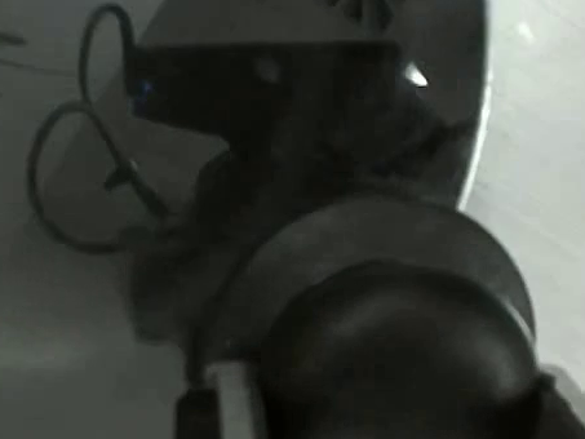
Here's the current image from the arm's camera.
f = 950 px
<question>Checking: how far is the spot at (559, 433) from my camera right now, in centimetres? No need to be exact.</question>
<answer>approximately 15 cm</answer>
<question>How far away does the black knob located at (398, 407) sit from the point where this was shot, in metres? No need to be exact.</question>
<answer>approximately 0.16 m</answer>
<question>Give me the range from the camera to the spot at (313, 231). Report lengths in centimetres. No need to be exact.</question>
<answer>approximately 17 cm</answer>
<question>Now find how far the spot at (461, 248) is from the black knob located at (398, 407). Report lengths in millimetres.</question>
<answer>approximately 32 mm</answer>
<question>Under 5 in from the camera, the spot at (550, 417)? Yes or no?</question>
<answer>no</answer>
